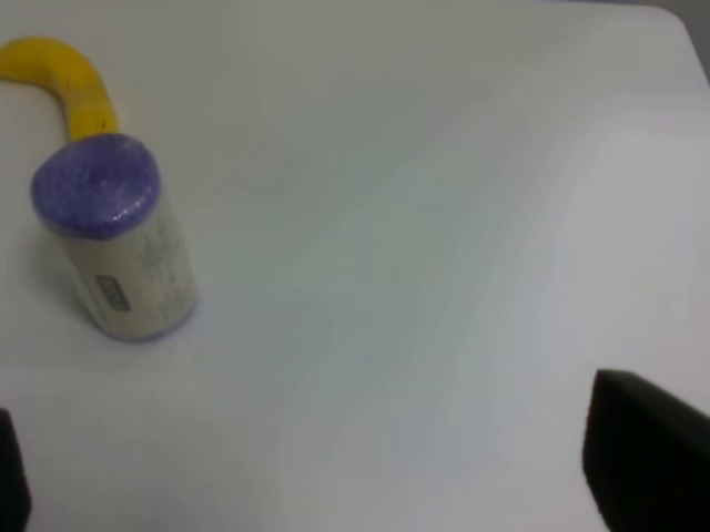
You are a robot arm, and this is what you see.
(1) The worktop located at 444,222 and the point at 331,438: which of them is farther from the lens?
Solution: The worktop located at 444,222, by depth.
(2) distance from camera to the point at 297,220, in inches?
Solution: Roughly 18.9 in.
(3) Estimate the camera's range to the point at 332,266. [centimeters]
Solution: Close to 45.9 cm.
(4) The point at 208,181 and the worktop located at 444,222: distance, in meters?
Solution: Straight line: 0.174 m.
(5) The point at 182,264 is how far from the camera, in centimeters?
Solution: About 39.7 cm from the camera.
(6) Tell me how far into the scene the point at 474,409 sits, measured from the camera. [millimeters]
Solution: 405 mm from the camera.
